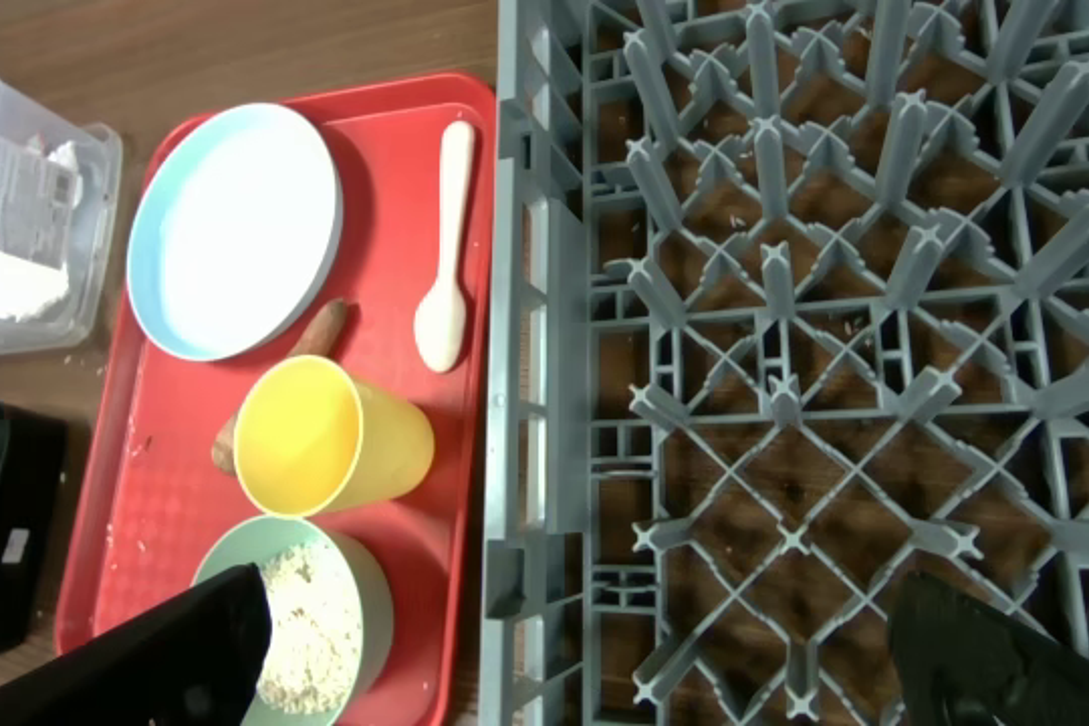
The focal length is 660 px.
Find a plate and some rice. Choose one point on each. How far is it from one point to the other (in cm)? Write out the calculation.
Plate: pixel (236, 224), depth: about 46.2 cm
Rice: pixel (313, 654), depth: about 36.4 cm
Gap across the image: about 27.8 cm
Depth gap = 46.2 - 36.4 = 9.8 cm
Distance = sqrt(gap across the image^2 + depth gap^2) = sqrt(27.8^2 + 9.8^2) = 29.5 cm
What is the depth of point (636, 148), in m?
0.271
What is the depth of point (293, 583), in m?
0.377
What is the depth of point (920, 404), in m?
0.250
